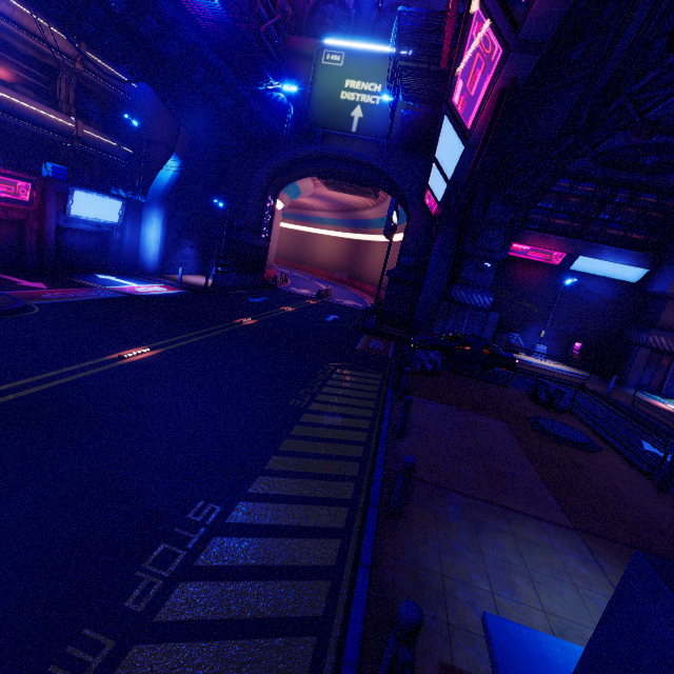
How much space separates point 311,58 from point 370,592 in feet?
104

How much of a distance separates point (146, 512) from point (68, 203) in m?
20.1

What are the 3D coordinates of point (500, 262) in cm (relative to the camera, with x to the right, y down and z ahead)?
(1257, -570, 2586)

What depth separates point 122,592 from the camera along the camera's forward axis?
389 cm

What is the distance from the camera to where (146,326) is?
13.2 metres

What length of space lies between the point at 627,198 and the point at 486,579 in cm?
2574

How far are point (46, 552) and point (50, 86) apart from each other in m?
29.7

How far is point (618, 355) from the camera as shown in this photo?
23.6m

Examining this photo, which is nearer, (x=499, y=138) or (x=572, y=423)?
(x=572, y=423)

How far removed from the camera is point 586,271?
24.7 m

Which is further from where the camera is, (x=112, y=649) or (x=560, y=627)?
(x=560, y=627)

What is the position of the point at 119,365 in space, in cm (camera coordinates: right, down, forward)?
(-608, 81, 942)

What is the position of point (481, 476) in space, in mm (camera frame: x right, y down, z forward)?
(3286, 3167, 7648)

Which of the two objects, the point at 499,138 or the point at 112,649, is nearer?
the point at 112,649

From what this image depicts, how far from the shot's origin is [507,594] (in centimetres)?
477

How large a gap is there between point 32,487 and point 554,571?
26.7ft

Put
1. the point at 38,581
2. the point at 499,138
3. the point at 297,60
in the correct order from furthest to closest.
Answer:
the point at 297,60 → the point at 499,138 → the point at 38,581

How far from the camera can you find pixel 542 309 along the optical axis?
25.9 m

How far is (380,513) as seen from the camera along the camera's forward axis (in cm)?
579

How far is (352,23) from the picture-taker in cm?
2586

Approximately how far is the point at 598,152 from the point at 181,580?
2212 centimetres

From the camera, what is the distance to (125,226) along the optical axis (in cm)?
2241

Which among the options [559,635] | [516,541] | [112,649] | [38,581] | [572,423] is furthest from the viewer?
[572,423]
